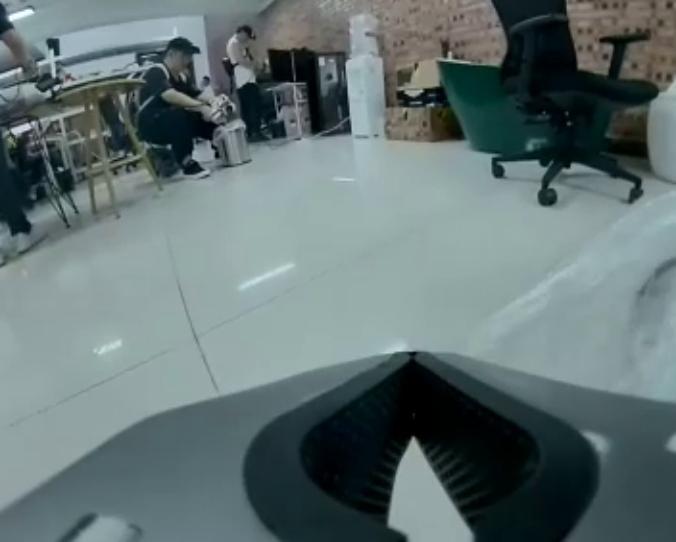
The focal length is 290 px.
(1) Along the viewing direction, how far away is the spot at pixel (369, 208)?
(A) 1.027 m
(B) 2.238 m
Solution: A
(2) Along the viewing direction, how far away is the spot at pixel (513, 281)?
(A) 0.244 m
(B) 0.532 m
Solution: B
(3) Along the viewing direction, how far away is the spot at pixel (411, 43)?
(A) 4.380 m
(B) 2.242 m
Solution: B
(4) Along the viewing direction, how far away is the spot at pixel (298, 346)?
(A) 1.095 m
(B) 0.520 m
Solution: B
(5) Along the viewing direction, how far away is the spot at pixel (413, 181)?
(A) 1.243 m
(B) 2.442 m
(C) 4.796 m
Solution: A
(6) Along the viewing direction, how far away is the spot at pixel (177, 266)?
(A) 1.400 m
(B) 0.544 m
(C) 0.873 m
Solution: C
